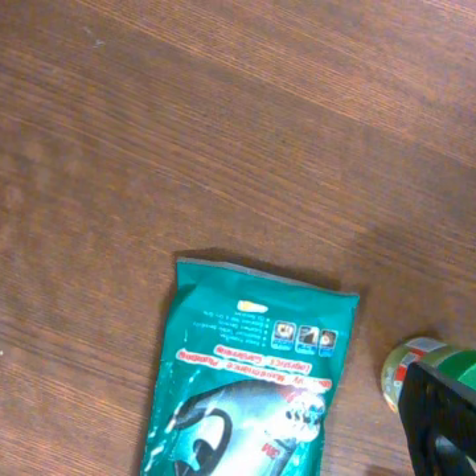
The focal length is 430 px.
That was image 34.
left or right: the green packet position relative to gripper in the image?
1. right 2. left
1.
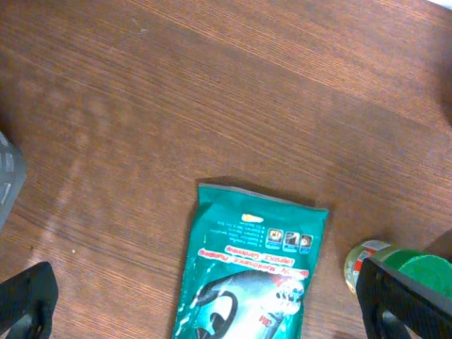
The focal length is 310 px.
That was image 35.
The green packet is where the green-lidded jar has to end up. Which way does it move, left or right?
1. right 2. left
2.
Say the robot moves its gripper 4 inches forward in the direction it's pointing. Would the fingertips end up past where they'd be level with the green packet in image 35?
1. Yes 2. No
2.
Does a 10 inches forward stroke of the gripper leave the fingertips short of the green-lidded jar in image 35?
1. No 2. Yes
1.
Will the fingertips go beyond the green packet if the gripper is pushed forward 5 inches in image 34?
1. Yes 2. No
2.
